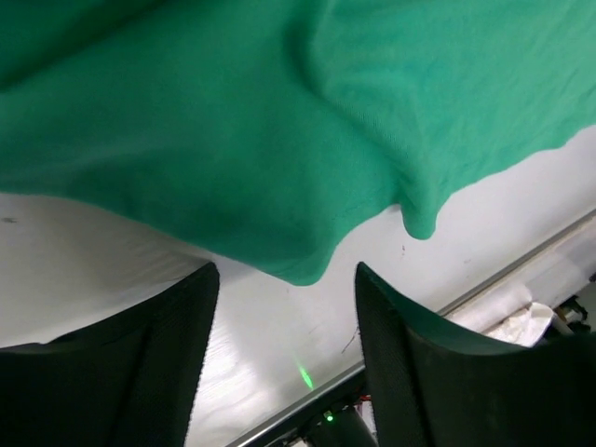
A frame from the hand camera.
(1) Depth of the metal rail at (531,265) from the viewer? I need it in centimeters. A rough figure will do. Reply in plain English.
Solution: The z-distance from the camera to the metal rail at (531,265) is 44 centimeters.
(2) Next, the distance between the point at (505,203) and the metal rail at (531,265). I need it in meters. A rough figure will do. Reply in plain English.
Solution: The straight-line distance between the point at (505,203) and the metal rail at (531,265) is 0.22 meters.
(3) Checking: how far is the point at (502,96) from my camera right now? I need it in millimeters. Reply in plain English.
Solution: From the lens, the point at (502,96) is about 169 millimeters away.
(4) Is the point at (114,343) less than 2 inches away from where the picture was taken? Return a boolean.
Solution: false
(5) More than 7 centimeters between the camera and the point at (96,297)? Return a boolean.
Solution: true
